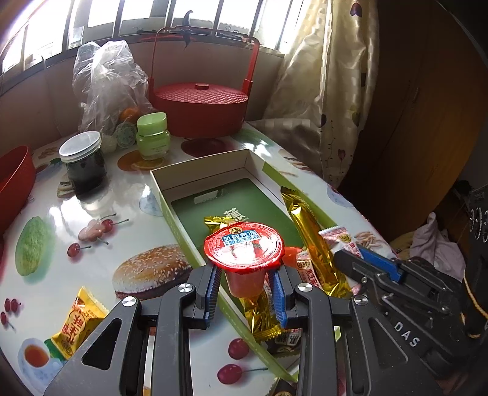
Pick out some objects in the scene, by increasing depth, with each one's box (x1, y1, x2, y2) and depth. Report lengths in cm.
1. gold wrapped snack: [239, 280, 282, 342]; 11.5 cm
2. gold wrapped snack: [281, 187, 350, 298]; 14.8 cm
3. gold wrapped snack: [204, 216, 236, 234]; 19.2 cm
4. green cosmetic jar: [136, 112, 170, 161]; 24.5 cm
5. green cardboard box: [151, 149, 336, 381]; 26.2 cm
6. orange fruit: [119, 107, 141, 124]; 26.7 cm
7. red lidded basket: [149, 26, 260, 138]; 29.7 cm
8. beige curtain: [252, 0, 379, 187]; 54.7 cm

